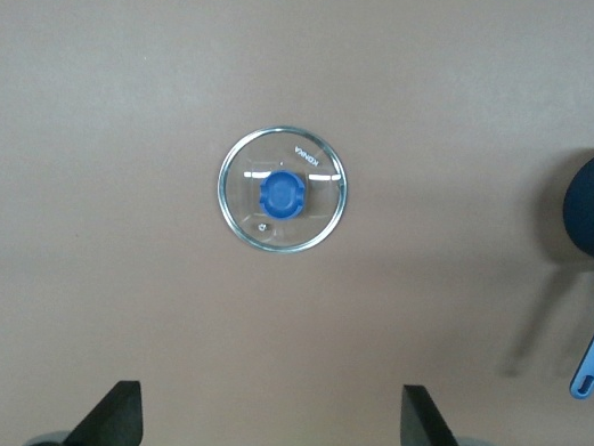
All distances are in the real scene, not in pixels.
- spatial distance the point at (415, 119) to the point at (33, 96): 50.1 cm
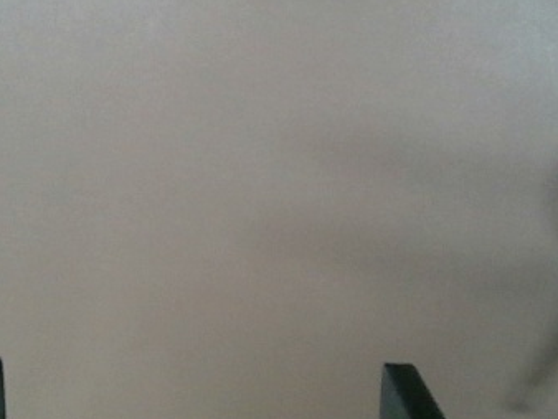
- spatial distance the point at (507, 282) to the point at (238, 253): 27.9 cm
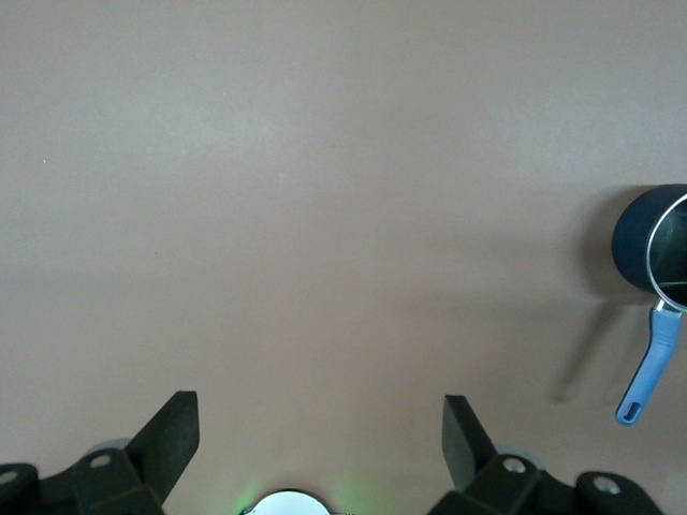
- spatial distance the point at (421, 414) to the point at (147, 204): 53.8 cm
